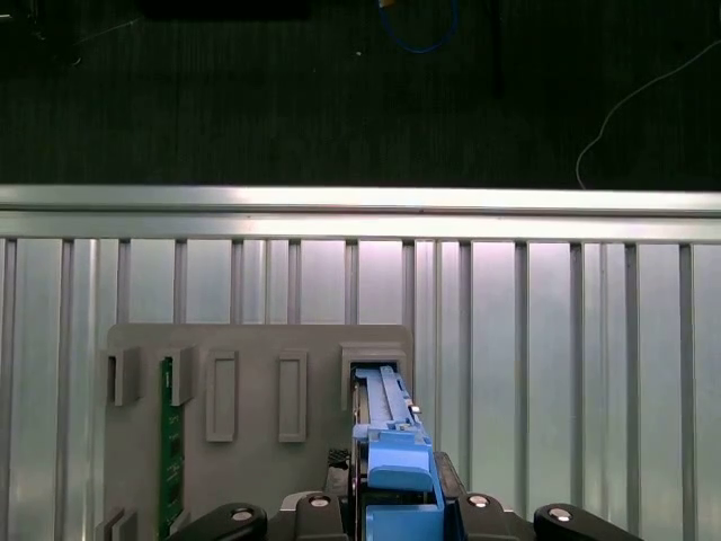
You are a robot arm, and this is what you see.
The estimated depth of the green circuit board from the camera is 28 centimetres.
